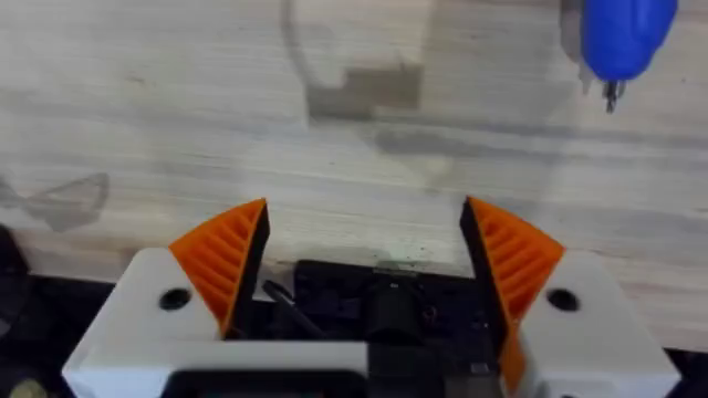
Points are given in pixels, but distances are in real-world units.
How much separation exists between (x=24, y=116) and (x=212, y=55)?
181 millimetres

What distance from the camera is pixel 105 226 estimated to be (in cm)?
40.2

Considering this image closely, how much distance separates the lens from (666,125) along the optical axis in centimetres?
30.3

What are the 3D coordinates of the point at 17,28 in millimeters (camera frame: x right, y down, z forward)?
(-251, -121, 298)

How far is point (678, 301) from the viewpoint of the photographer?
400 millimetres

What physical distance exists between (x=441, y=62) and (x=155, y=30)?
0.679 feet

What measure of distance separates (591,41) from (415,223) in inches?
7.71

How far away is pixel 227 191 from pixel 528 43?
271 millimetres

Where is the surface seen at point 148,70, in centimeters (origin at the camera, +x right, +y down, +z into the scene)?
(-16.0, -9.3, 30.7)

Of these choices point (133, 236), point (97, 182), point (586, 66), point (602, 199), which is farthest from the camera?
point (133, 236)

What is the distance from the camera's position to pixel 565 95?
29.5cm

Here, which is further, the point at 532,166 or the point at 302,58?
the point at 532,166

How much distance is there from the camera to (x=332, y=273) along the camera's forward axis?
40.2cm

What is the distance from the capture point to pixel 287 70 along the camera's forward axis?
11.81 inches

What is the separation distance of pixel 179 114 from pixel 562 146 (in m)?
0.31

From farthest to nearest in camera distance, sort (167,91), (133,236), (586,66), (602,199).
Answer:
(133,236), (602,199), (167,91), (586,66)

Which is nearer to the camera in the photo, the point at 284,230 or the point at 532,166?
the point at 532,166

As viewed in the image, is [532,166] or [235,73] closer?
[235,73]

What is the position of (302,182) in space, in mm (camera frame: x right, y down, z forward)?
(-49, -9, 355)

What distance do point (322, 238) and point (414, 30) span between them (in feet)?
0.67

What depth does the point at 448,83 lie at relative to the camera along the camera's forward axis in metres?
0.30

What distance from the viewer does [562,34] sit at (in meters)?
0.27

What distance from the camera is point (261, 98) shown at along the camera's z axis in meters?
0.31
